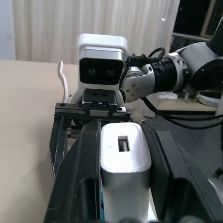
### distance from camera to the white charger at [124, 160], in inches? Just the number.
3.0

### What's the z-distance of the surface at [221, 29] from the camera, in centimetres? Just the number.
29.3

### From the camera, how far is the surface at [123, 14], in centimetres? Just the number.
127.5

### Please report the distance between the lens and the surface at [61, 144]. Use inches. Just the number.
5.9

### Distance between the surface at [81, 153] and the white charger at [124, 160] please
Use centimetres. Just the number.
1.9

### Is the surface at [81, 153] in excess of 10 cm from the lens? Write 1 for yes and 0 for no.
0

